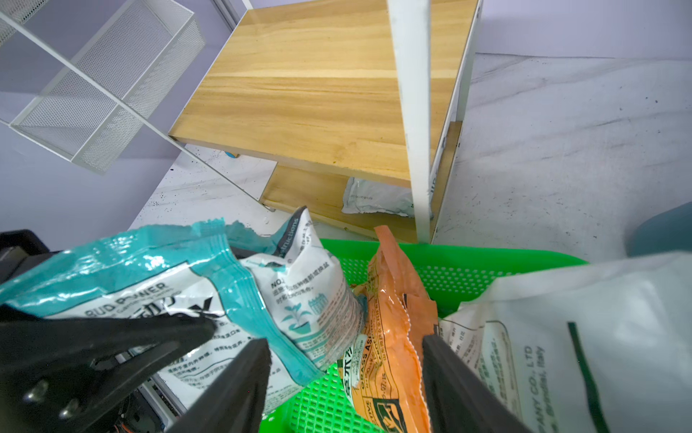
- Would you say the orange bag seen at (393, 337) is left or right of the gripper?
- Right.
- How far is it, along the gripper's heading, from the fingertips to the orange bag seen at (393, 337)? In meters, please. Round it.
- ~0.06 m.
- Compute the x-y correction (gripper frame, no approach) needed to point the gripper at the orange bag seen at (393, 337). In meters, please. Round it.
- Right 0.04 m / down 0.07 m.
